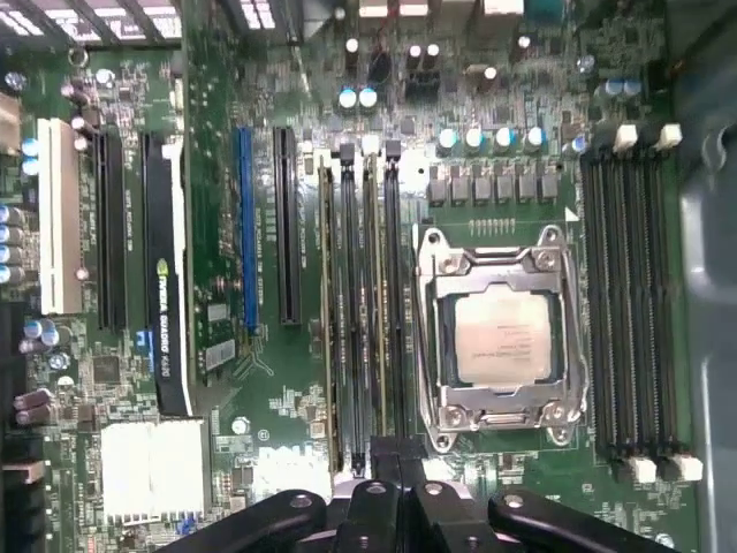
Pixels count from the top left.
Prompt: Distance between pixel (x=496, y=286) and pixel (x=434, y=218) please
Give it in cm.
Response: 4.2 cm

Prompt: i need the depth for pixel (x=359, y=224)
Give it in cm.
Response: 21.3 cm

Prompt: distance from camera to pixel (x=434, y=218)? Give it in cm.
Response: 21.4 cm

Prompt: Straight-line distance, pixel (x=435, y=242) to pixel (x=323, y=386)? Give it in cm.
Response: 8.5 cm

Prompt: Between pixel (x=359, y=224) and pixel (x=464, y=160), what's the distance? Give it in cm.
Response: 5.8 cm

Prompt: Tell me how far into the scene pixel (x=496, y=286) sits, measured from the camera. Give it in cm.
Response: 20.8 cm

